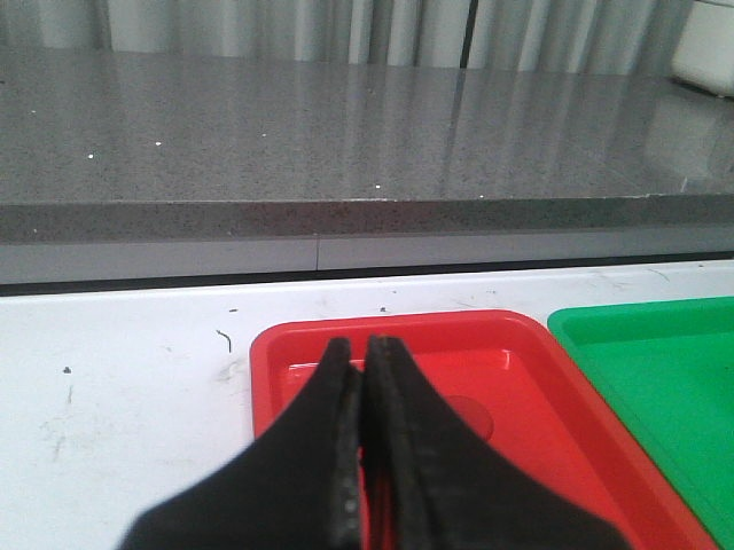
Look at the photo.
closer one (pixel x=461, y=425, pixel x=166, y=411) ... pixel x=461, y=425
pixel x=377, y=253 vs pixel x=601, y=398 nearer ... pixel x=601, y=398
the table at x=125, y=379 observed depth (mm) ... 458
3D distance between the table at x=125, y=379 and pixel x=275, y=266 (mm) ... 193
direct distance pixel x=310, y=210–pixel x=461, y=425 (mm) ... 492
